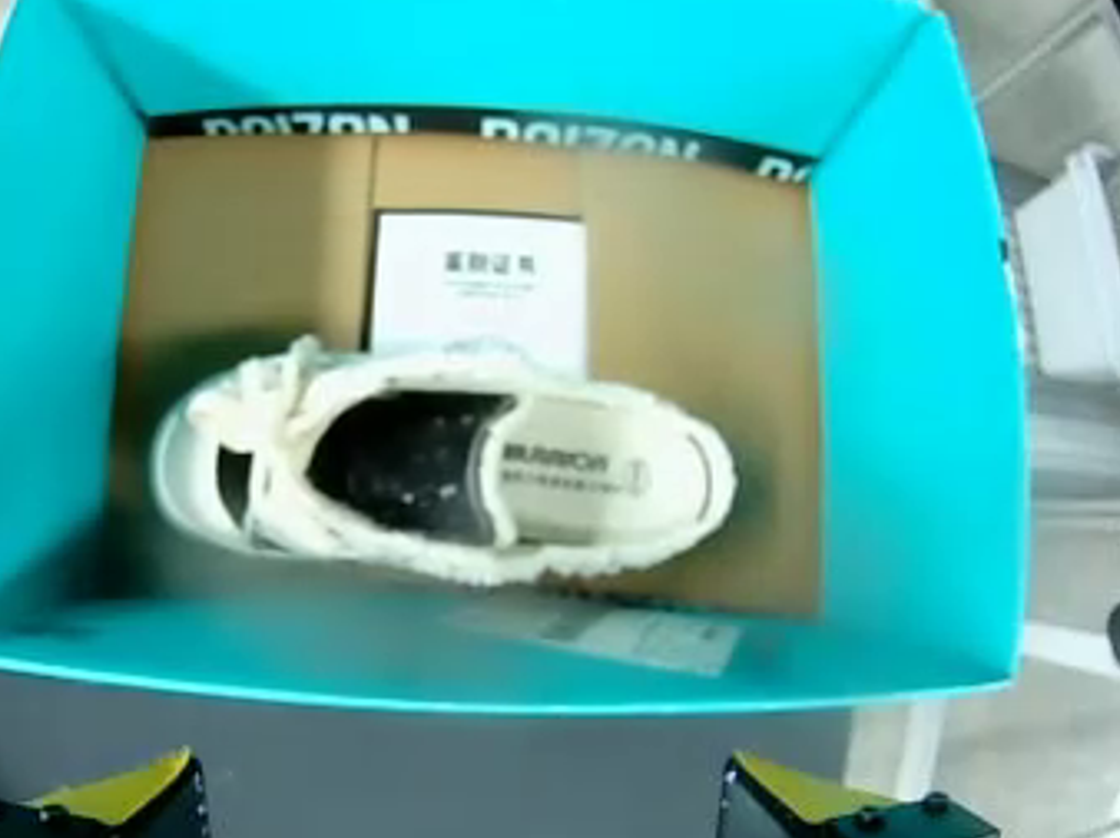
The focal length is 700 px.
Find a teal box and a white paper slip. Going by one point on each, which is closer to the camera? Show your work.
Teal box: at (124, 38), depth ≈ 24.7 cm
White paper slip: at (455, 276), depth ≈ 34.6 cm
Compare the depths: 24.7 < 34.6
Answer: teal box
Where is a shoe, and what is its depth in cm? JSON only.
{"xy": [462, 465], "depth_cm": 25.7}
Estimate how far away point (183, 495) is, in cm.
28.9
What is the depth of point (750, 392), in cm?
34.4
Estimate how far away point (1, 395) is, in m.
0.239
